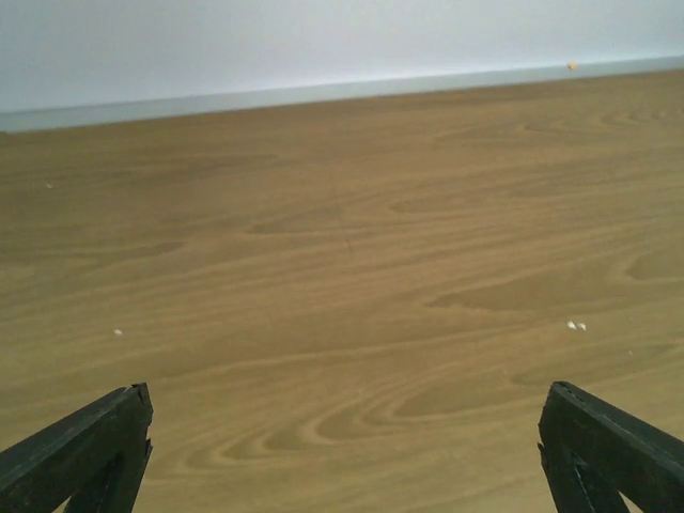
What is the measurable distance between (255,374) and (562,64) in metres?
0.468

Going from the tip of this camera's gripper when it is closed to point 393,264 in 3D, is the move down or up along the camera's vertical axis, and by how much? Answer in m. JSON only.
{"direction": "up", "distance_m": 0.031}

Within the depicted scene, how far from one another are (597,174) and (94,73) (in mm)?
475

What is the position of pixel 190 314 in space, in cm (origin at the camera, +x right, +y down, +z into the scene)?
(-11.2, 4.0, 31.4)

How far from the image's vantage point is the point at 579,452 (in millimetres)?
79

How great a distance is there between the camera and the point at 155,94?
0.383 m

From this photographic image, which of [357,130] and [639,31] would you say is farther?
[639,31]

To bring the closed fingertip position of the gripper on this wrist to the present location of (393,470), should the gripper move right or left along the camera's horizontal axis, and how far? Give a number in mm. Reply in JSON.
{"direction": "right", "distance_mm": 36}

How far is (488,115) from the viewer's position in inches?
16.75

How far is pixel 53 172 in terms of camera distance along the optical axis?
344 mm

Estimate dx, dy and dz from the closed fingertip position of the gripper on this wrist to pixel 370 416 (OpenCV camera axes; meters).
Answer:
(0.021, 0.078, 0.207)

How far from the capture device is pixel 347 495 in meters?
0.281

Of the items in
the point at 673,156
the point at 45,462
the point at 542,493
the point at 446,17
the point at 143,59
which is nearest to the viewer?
the point at 45,462

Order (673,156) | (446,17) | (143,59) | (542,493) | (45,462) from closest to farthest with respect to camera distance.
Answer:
(45,462) → (542,493) → (143,59) → (446,17) → (673,156)

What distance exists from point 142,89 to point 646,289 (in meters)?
0.487

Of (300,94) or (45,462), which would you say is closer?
(45,462)

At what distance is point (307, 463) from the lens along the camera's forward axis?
28.5cm

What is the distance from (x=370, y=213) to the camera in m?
0.366

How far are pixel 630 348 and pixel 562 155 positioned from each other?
19.4 centimetres

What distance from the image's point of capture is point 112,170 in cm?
35.1

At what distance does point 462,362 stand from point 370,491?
0.378ft

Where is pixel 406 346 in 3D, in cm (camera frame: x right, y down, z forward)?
(5.1, 6.6, 32.5)

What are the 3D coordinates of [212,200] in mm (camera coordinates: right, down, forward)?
(-108, -51, 352)

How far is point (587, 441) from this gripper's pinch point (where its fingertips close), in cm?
4.9

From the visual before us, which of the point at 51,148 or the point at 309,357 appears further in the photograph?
the point at 51,148

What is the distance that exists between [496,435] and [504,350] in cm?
6.5

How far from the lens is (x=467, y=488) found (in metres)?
0.291
